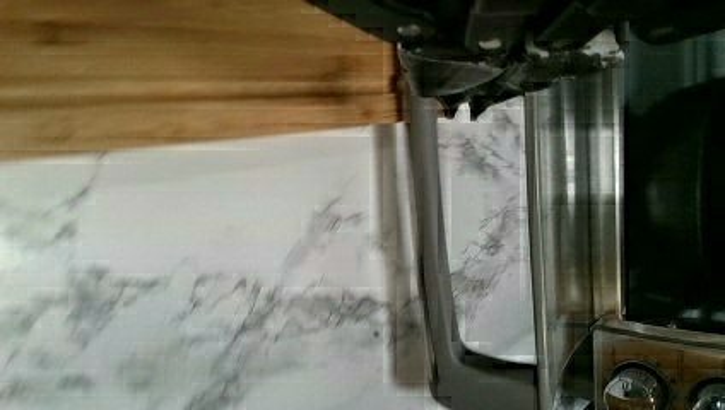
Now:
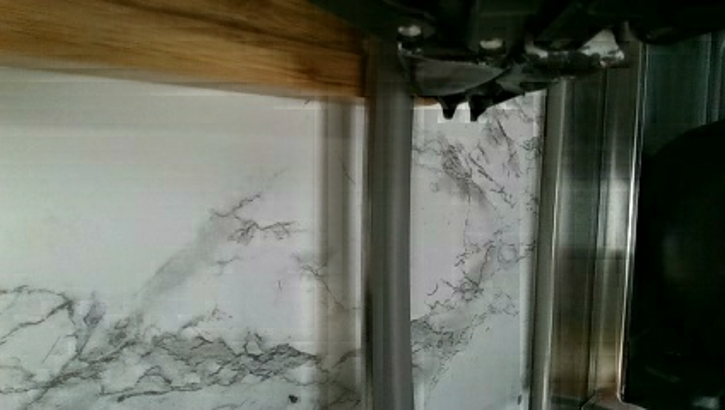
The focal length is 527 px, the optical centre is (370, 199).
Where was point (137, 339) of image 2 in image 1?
[280, 301]
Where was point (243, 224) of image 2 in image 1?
[332, 218]
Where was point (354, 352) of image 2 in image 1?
[413, 300]
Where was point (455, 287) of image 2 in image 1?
[481, 246]
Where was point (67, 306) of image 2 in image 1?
[242, 283]
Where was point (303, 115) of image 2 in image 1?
[362, 140]
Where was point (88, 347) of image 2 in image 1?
[255, 308]
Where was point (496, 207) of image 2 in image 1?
[508, 179]
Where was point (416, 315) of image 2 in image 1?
[453, 269]
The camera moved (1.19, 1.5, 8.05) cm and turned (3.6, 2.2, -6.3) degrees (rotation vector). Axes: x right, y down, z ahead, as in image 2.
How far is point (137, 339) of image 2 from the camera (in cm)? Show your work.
Same point in image 1: (280, 301)
Lens distortion: small
With the camera's turn undone = (280, 301) rotated by (-3.6, -2.2, 6.3) degrees = (245, 325)
Shift in x = 245 - 137 = 108 px
Pixels from centre = 245 - 370 = -125 px
Depth = (focal length * move right - pixels from centre * move ahead) / shift = (527 * 1.19 - (-125) * 8.05) / 108 = (627.13 - (-1006.25)) / 108 = 1633.38 / 108 = 15.1 cm
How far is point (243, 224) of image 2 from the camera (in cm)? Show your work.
Same point in image 1: (332, 218)
Lens distortion: small
With the camera's turn undone = (332, 218) rotated by (-3.6, -2.2, 6.3) degrees = (308, 246)
Shift in x = 308 - 243 = 65 px
Pixels from centre = 308 - 370 = -62 px
Depth = (focal length * move right - pixels from centre * move ahead) / shift = (527 * 1.19 - (-62) * 8.05) / 65 = (627.13 - (-499.1)) / 65 = 1126.23 / 65 = 17.3 cm
